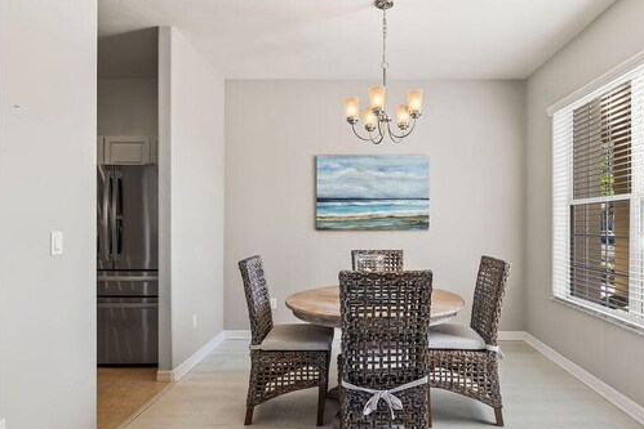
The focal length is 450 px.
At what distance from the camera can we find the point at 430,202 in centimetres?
467

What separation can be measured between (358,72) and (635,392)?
11.5 ft

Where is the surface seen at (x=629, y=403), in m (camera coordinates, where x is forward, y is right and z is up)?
(2.67, 1.92, -1.19)

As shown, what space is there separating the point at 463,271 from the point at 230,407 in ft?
8.92

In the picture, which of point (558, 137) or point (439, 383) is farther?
point (558, 137)

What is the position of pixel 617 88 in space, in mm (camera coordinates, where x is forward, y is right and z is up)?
(2967, 2015, 862)

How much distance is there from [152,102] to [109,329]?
2325 mm

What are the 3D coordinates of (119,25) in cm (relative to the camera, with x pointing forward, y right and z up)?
(369, -156, 147)

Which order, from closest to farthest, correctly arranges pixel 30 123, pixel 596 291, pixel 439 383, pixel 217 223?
pixel 30 123 < pixel 439 383 < pixel 596 291 < pixel 217 223

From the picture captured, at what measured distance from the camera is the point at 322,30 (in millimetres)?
3584

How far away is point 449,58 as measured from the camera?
4.10 meters

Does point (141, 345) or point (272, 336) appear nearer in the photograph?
point (272, 336)

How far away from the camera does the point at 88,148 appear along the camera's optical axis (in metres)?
2.52

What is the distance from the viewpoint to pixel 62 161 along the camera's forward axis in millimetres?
2294

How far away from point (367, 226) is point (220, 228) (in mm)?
1511

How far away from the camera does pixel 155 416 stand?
290 cm

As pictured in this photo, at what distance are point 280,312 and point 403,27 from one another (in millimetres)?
3005

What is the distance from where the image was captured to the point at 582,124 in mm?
3498

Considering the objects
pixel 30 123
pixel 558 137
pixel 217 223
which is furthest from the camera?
pixel 217 223

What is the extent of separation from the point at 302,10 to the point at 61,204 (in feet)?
6.68

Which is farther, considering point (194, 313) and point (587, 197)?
point (194, 313)

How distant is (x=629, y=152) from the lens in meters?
2.84

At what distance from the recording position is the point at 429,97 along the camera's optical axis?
472 cm
